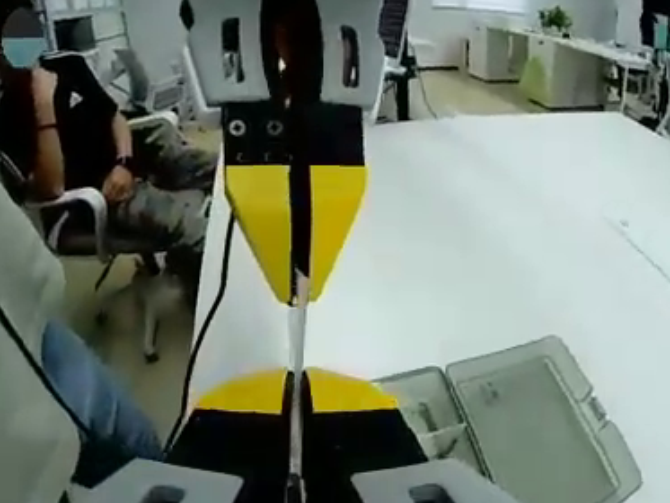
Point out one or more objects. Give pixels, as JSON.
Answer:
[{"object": "seated person", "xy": [65, 150]}]

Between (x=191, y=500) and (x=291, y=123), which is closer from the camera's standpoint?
(x=191, y=500)

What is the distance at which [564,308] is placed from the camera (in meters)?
0.35

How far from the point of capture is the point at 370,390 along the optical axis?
3.94 inches

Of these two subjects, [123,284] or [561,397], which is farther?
[123,284]

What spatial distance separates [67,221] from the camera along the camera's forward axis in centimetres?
98.7

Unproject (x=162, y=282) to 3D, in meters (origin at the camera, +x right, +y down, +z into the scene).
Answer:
(-0.723, 0.149, 1.490)

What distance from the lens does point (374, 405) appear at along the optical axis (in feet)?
0.30

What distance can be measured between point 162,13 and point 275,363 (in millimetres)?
4070

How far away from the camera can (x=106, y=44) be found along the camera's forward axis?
2.45m

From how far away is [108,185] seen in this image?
885 mm

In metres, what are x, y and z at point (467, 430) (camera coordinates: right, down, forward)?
(0.090, 0.119, 0.220)

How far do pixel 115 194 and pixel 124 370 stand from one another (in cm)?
64.8

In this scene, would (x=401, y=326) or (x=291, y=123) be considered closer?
(x=291, y=123)

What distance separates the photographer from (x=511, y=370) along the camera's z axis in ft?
0.91

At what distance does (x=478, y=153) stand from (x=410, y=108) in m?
0.42

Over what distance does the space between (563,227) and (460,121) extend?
44.5cm

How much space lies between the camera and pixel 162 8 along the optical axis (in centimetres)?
300.1
